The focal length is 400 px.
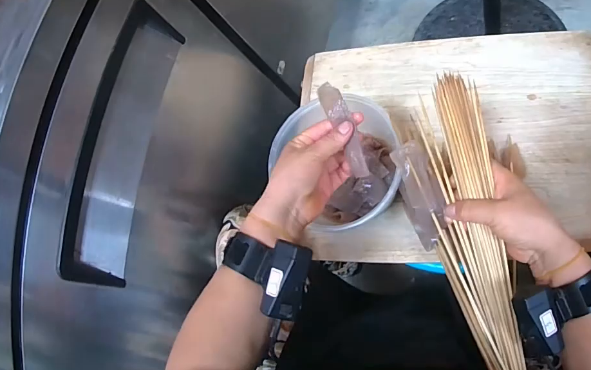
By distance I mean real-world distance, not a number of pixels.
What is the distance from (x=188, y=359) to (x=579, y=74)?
611 millimetres

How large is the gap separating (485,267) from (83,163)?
16.69 inches

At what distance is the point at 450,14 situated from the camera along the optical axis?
0.919m

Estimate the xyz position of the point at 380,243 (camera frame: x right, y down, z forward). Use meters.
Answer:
(0.115, 0.082, 0.538)

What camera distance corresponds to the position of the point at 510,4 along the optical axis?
84.4cm

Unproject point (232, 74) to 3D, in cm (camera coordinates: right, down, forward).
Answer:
(-10.3, -16.5, 59.7)

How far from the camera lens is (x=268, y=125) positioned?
70.2 cm

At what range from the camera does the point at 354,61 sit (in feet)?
2.011

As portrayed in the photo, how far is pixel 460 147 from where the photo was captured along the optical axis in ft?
1.204

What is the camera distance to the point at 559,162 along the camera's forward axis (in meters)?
0.447

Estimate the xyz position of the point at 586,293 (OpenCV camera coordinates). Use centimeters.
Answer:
(24.2, 10.8, 27.0)

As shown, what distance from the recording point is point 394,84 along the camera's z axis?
57.7 centimetres

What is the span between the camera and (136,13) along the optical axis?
41.4cm

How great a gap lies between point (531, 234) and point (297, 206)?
21.9 cm

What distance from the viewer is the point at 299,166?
1.278 ft
